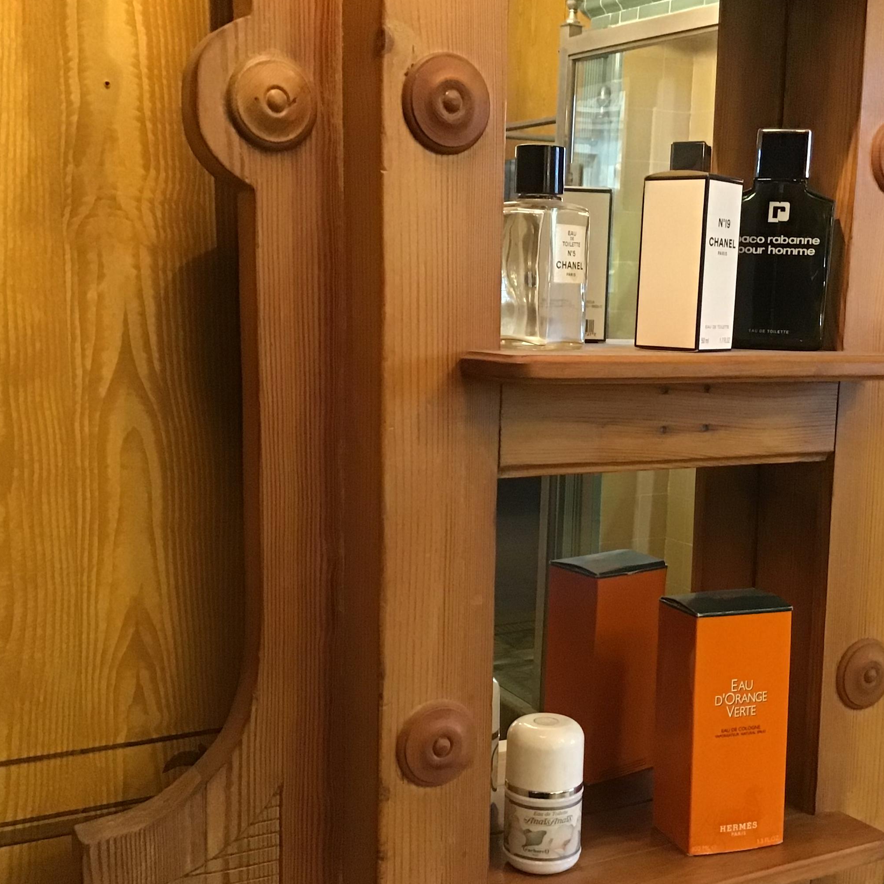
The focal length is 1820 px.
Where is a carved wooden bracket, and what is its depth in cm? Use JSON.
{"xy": [264, 771], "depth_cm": 106.3}
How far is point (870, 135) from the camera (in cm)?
116.8
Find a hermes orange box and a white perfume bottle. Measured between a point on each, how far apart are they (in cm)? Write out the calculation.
Hermes orange box: at (721, 720), depth ≈ 114.7 cm
White perfume bottle: at (542, 254), depth ≈ 110.4 cm
Gap in the image plane ≈ 30.9 cm
Depth gap = 114.7 - 110.4 = 4.3 cm
Straight-line distance = √(gap in the image plane² + depth gap²) = √(30.9² + 4.3²) = 31.2 cm
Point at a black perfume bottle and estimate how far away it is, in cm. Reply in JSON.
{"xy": [782, 248], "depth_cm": 116.5}
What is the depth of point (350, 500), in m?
1.056
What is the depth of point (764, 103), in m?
1.232
